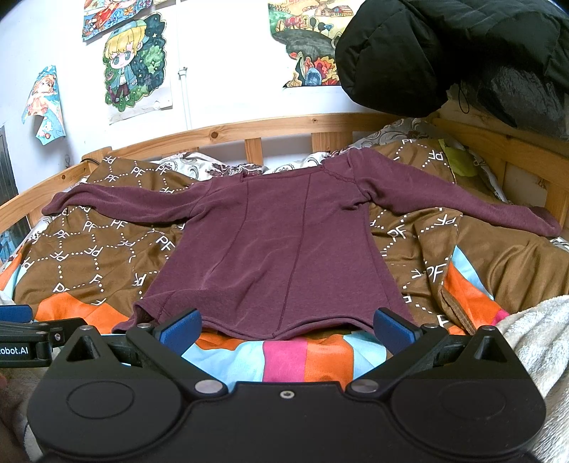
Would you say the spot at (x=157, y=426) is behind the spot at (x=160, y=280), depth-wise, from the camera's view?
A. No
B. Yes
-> A.
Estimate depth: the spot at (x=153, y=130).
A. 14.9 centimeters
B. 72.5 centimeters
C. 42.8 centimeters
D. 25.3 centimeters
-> B.
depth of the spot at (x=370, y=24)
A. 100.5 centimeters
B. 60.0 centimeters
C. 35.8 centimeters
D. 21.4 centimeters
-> C.
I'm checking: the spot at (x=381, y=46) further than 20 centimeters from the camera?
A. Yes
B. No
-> A.
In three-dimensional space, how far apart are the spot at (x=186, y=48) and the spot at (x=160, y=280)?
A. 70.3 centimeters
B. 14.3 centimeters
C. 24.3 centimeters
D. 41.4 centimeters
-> A.
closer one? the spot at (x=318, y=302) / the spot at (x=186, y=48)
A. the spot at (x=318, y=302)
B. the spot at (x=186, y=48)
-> A.
